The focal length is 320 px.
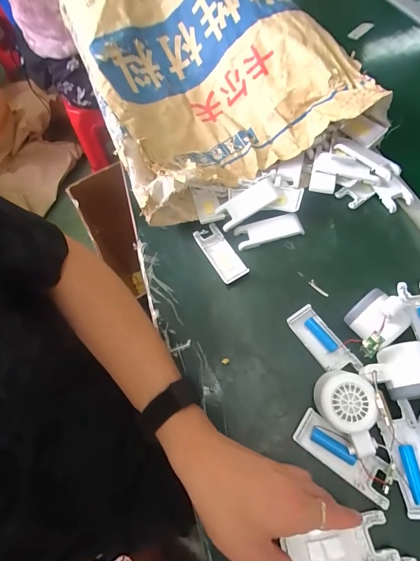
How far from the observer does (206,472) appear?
0.264m

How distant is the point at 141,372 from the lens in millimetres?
293

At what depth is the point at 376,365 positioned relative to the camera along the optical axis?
0.346m

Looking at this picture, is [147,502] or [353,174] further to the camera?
[353,174]

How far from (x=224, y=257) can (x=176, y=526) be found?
14.03 inches

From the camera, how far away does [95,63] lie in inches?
22.01

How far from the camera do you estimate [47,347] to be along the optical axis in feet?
1.029

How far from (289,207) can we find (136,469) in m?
0.427

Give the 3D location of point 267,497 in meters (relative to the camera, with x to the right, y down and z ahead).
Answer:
(0.045, 0.166, 0.255)

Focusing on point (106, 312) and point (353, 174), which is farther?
point (353, 174)

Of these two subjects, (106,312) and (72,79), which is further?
(72,79)

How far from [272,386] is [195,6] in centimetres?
69.2

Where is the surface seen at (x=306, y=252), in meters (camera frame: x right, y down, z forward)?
(0.148, -0.045, 0.473)

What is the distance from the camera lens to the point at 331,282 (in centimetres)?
44.2

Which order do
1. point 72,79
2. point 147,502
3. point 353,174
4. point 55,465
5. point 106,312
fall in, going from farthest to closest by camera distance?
point 72,79 > point 353,174 > point 147,502 > point 55,465 > point 106,312

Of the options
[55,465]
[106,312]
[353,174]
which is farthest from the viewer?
[353,174]

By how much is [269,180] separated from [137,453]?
444mm

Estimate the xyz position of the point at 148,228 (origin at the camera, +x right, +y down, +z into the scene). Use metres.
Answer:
(-0.101, -0.088, 0.527)

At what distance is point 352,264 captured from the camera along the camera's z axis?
454 mm

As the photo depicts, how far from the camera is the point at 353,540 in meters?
0.321

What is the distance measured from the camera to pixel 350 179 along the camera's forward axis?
488mm

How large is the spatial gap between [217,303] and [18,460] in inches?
10.54

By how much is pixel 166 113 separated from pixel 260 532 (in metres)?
0.608
